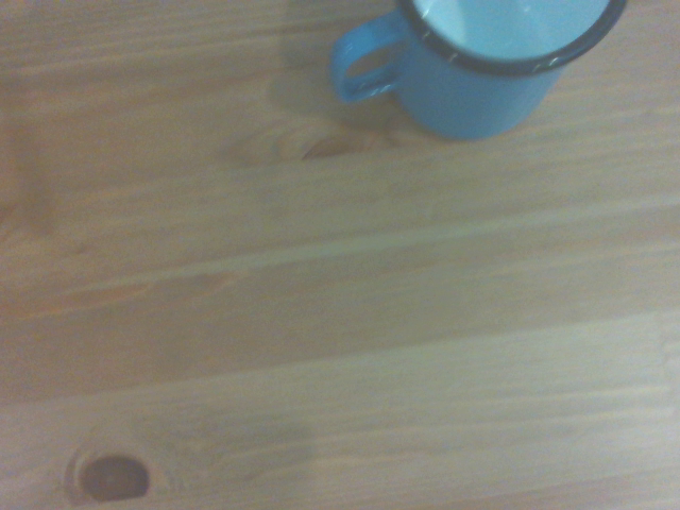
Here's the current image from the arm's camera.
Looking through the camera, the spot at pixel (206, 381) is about 295 millimetres away.
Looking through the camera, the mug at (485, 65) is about 227 millimetres away.
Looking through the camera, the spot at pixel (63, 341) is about 299 millimetres away.
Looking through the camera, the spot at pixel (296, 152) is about 312 millimetres away.
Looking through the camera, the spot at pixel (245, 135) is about 313 millimetres away.
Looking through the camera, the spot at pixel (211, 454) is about 290 millimetres away.
